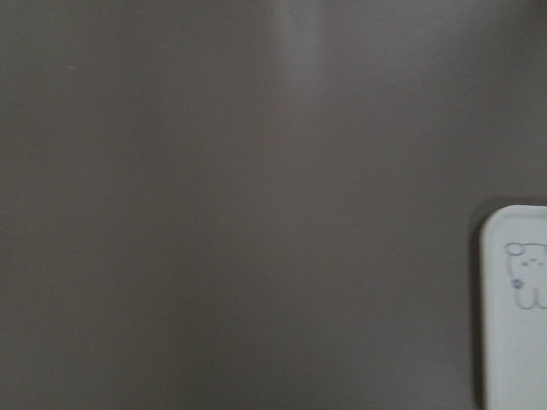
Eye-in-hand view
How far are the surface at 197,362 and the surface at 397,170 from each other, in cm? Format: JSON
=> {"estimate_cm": 25.0}
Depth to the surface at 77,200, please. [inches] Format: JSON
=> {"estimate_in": 13.5}
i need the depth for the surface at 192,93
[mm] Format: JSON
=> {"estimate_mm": 354}
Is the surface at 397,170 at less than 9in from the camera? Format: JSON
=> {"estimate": false}
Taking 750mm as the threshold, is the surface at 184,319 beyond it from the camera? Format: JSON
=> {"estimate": false}
